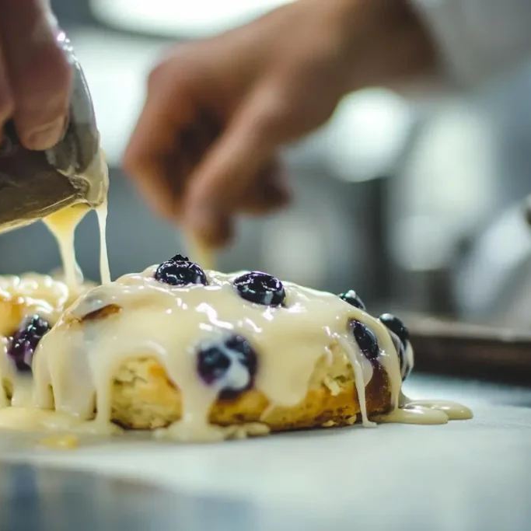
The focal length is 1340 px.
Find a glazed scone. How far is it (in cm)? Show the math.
Pixel: (221, 354)
Endpoints: (36, 351), (412, 358)
Span in the image = √((412 − 36)² + (358 − 351)²) = 376 px
Actual span ≈ 8.8 cm
Distance from the camera = focal length × actual span ÷ span in the image = 1340 × 8.8 ÷ 376 = 31.4 cm
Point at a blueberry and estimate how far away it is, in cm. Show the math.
Pixel: (228, 365)
Endpoints: (204, 344), (251, 387)
Span in the image = √((251 − 204)² + (387 − 344)²) = 64 px
Actual span ≈ 1.4 cm
Distance from the camera = focal length × actual span ÷ span in the image = 1340 × 1.4 ÷ 64 = 29.3 cm
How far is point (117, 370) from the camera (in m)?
0.31
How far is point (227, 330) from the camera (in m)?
0.31
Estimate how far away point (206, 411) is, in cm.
30.3
